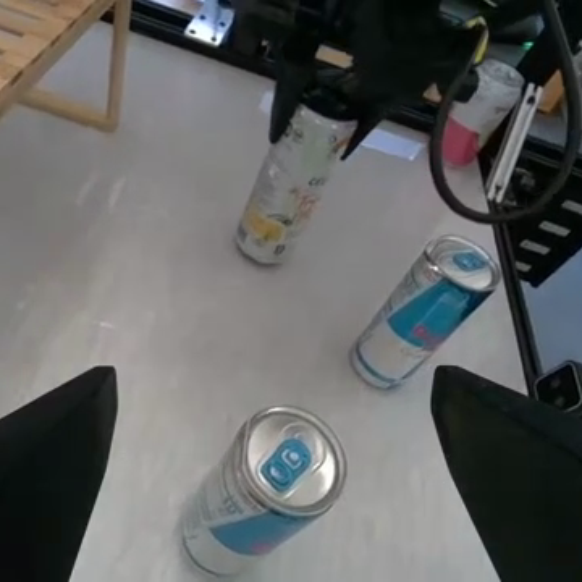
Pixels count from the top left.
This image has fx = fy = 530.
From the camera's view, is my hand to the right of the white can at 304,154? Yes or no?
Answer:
No.
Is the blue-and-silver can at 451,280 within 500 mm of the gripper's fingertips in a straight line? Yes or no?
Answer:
Yes.
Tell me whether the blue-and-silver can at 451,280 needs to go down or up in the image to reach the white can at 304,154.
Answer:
Up.
